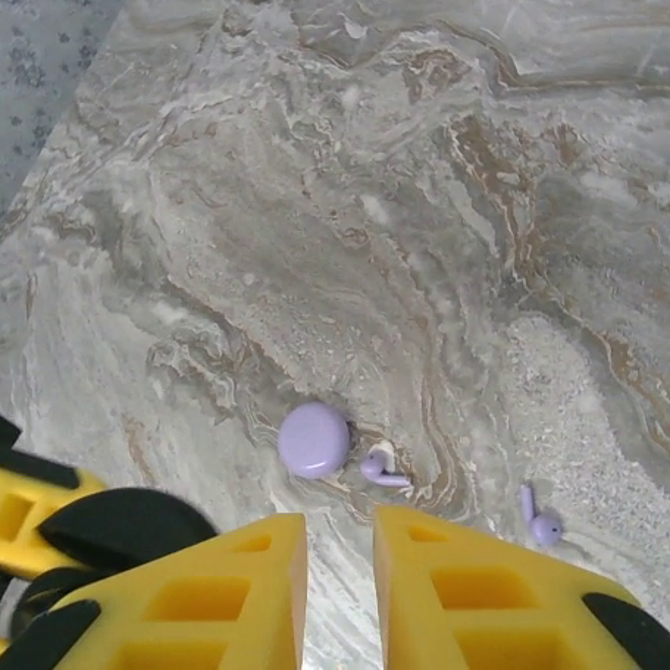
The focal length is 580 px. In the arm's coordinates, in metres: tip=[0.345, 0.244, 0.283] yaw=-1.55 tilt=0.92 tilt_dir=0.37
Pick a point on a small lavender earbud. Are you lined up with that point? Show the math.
Small lavender earbud: pixel (544, 526)
Spot straight below the gripper: (535, 550)
Offset right in the image ≈ 0.007 m
Offset up in the image ≈ 0.012 m
Image right, in the arm's axes = (cos(yaw), sin(yaw)) = (cos(-1.55), sin(-1.55)) = (0.021, -1.000)
Image up, in the arm's axes = (-sin(yaw), cos(yaw)) = (1.000, 0.021)
Move = offset right × image right + offset up × image up = 0.007 × (0.021, -1.000) + 0.012 × (1.000, 0.021) = (0.012, -0.007) m
Goal = tip + move = (0.345, 0.244) + (0.012, -0.007) = (0.357, 0.237) m
Length of the move = √(0.012² + (-0.007)²) = 0.014 m
Lined up (within 0.02 m)? 0.014 < 0.02, so yes
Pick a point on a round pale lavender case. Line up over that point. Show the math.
Round pale lavender case: pixel (312, 434)
Spot straight below the gripper: (535, 550)
Offset right in the image ≈ -0.125 m
Offset up in the image ≈ 0.074 m
Image right, in the arm's axes = (cos(yaw), sin(yaw)) = (cos(-1.55), sin(-1.55)) = (0.021, -1.000)
Image up, in the arm's axes = (-sin(yaw), cos(yaw)) = (1.000, 0.021)
Move = offset right × image right + offset up × image up = -0.125 × (0.021, -1.000) + 0.074 × (1.000, 0.021) = (0.071, 0.127) m
Goal = tip + move = (0.345, 0.244) + (0.071, 0.127) = (0.416, 0.371) m
Length of the move = √(0.071² + 0.127²) = 0.145 m
Already lined up (within 0.02 m)? 0.145 ≥ 0.02, so no
